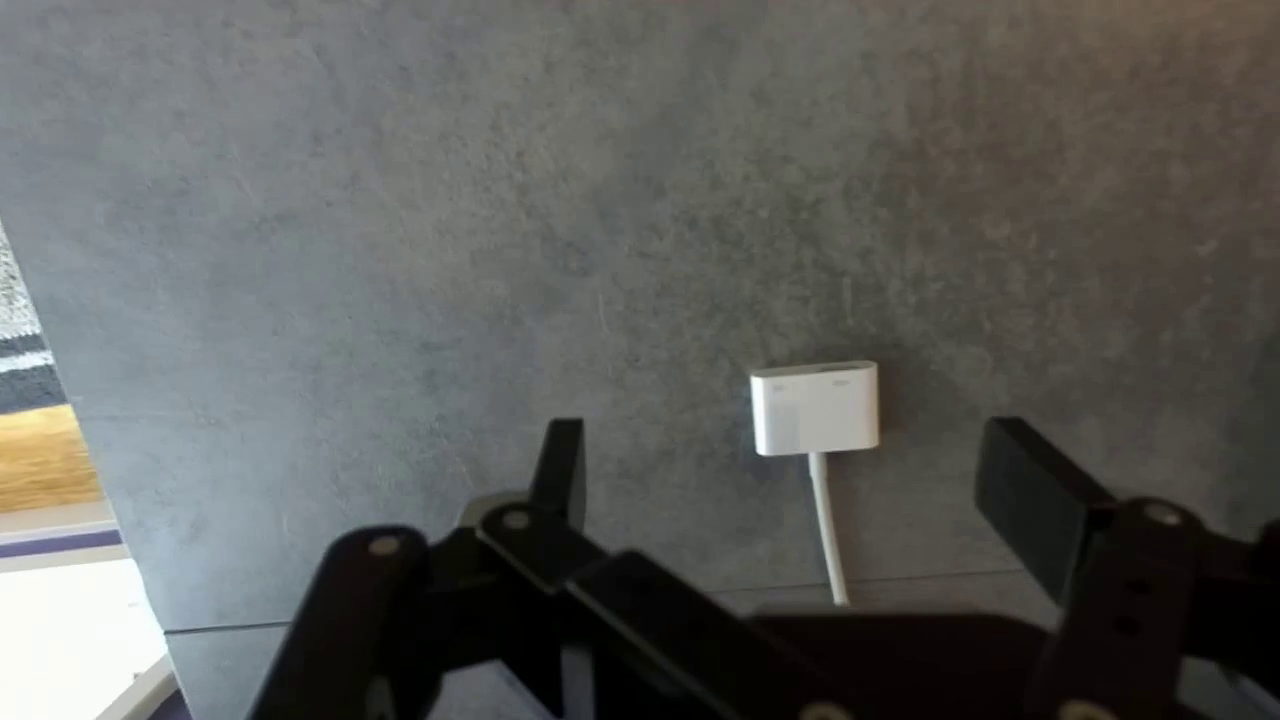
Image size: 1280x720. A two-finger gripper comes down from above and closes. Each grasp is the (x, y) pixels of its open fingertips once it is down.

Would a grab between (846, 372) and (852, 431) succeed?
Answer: No

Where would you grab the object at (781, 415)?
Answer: [[814, 329], [818, 474]]

